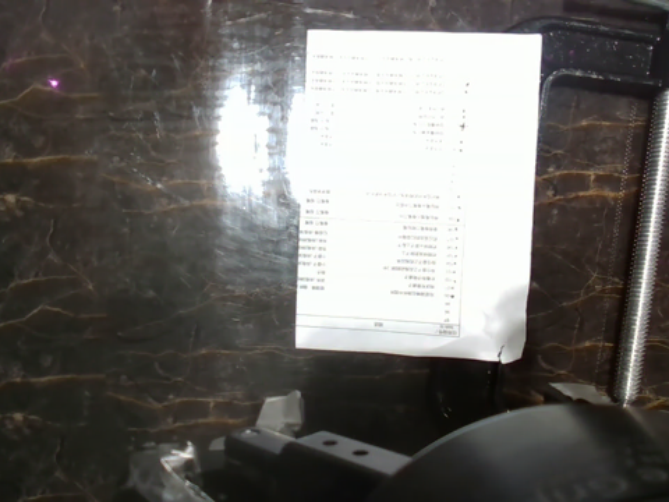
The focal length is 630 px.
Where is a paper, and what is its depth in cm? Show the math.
Position in the image: (414, 190)
Endpoints: (404, 353), (422, 33)
Size in pixels = √((422 - 404)² + (353 - 33)²) = 321 px
True size ≈ 21.0 cm
Depth = focal length · true size / size in pixels = 630 · 21.0 / 321 = 41.2 cm
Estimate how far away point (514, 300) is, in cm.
40.6
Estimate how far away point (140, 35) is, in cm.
42.1
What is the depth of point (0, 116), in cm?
42.2
